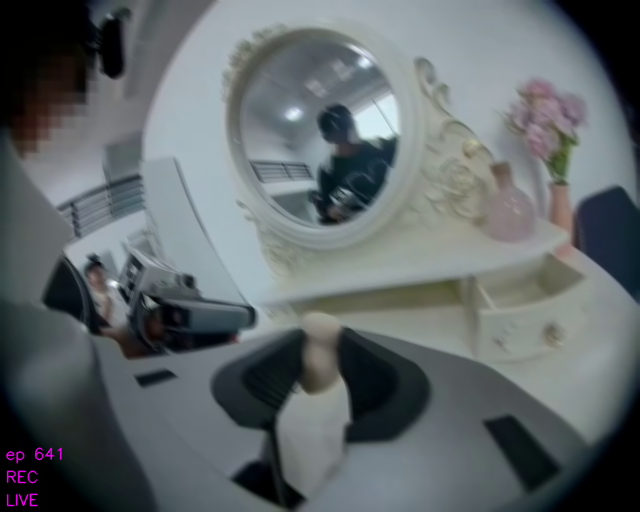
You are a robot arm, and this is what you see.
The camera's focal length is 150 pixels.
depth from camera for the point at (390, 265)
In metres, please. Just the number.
0.276

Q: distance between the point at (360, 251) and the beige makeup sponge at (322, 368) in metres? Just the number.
0.294

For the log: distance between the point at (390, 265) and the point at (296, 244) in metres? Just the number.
0.263

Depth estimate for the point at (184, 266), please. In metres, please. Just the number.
0.676

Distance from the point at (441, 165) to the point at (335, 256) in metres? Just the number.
0.308

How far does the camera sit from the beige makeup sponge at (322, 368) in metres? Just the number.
0.098

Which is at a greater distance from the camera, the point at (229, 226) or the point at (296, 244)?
point at (229, 226)

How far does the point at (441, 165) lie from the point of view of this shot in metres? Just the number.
0.201

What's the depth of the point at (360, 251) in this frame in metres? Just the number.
0.360

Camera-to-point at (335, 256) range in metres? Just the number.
0.399

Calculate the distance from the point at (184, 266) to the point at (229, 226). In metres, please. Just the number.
0.393

